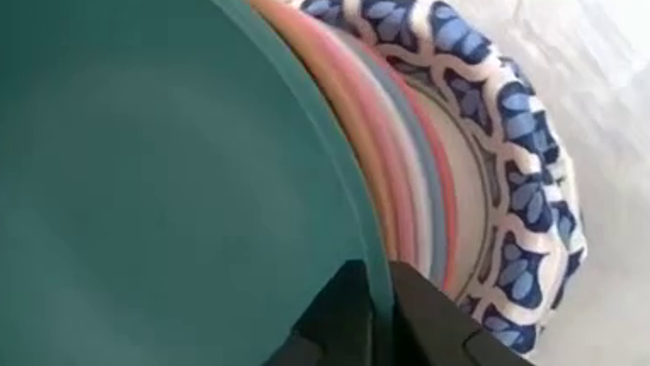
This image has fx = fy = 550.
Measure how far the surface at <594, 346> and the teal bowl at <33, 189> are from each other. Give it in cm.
Straight-line distance, the surface at <594, 346> to the teal bowl at <33, 189>: 23.8 cm.
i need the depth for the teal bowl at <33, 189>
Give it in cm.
The range from the camera to the teal bowl at <33, 189> is 13.9 cm.
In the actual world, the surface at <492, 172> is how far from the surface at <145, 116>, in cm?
The segment joining the surface at <492, 172> and the surface at <145, 116> has a length of 14.0 cm.
